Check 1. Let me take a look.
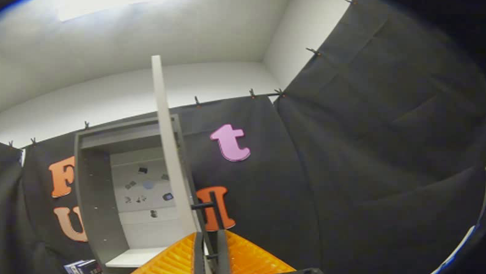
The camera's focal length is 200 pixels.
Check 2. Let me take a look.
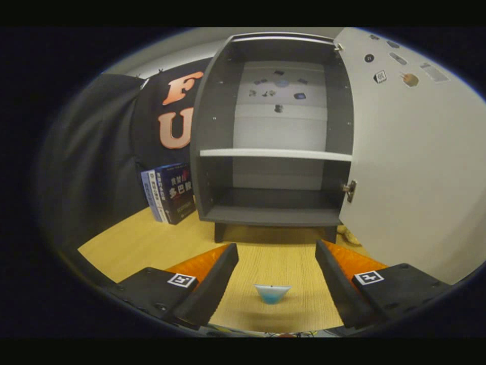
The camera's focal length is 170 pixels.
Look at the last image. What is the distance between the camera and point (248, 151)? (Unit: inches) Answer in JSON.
{"answer_in": 12.2}

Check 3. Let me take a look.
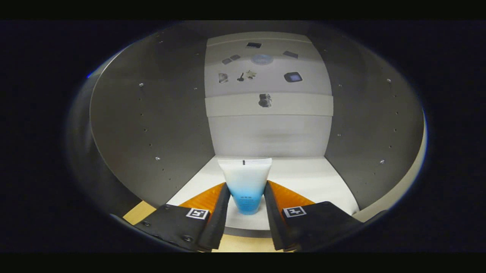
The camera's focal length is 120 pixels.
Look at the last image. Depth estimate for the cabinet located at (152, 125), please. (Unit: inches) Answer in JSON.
{"answer_in": 6.7}

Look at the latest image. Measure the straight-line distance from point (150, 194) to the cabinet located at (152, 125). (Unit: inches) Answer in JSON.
{"answer_in": 5.5}

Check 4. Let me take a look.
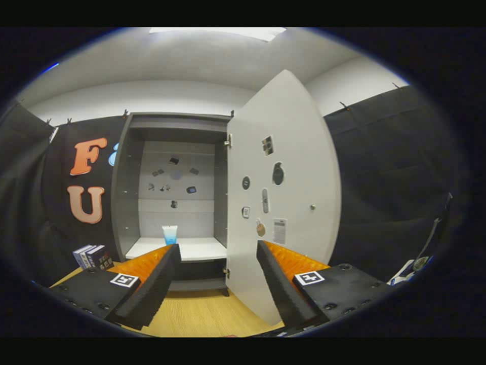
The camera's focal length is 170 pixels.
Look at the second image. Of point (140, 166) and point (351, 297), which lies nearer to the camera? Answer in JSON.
{"answer": "point (351, 297)"}

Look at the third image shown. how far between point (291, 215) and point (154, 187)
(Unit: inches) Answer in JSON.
{"answer_in": 8.6}

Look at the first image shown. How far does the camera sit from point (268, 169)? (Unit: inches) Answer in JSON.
{"answer_in": 45.7}

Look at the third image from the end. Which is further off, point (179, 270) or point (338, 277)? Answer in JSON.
{"answer": "point (179, 270)"}

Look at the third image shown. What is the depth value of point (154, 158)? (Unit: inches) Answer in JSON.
{"answer_in": 6.9}

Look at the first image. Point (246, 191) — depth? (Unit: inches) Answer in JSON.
{"answer_in": 42.7}

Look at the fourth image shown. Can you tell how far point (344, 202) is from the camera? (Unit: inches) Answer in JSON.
{"answer_in": 36.0}

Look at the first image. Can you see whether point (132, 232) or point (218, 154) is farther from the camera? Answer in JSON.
{"answer": "point (218, 154)"}

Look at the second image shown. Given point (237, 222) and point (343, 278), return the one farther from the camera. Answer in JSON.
{"answer": "point (237, 222)"}

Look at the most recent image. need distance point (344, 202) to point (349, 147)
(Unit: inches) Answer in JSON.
{"answer_in": 15.5}

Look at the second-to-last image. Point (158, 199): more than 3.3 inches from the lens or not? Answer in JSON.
{"answer": true}

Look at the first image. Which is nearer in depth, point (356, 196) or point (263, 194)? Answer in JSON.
{"answer": "point (356, 196)"}

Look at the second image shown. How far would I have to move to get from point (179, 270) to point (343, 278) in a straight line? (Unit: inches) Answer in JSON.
{"answer_in": 4.2}

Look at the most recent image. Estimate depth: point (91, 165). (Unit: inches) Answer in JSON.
{"answer_in": 29.2}

